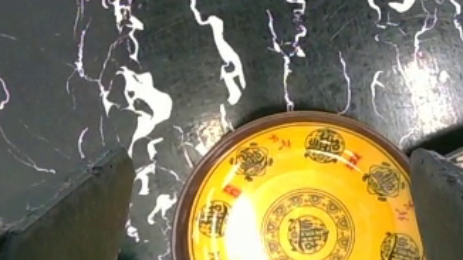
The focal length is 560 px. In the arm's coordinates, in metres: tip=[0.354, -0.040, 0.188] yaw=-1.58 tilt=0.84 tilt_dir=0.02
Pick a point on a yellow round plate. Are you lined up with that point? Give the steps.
Yellow round plate: pixel (303, 239)
Spot straight below the gripper: (284, 116)
Offset right in the picture ≈ 0.012 m
Offset up in the picture ≈ -0.074 m
Picture right, in the arm's axes = (cos(yaw), sin(yaw)) = (cos(-1.58), sin(-1.58)) = (-0.009, -1.000)
Picture up, in the arm's axes = (-sin(yaw), cos(yaw)) = (1.000, -0.009)
Move = offset right × picture right + offset up × picture up = 0.012 × (-0.009, -1.000) + (-0.074) × (1.000, -0.009) = (-0.074, -0.011) m
Goal = tip + move = (0.354, -0.040) + (-0.074, -0.011) = (0.280, -0.051) m
Length of the move = √((-0.074)² + (-0.011)²) = 0.075 m
Lined up (within 0.02 m)? 0.075 ≥ 0.02, so no
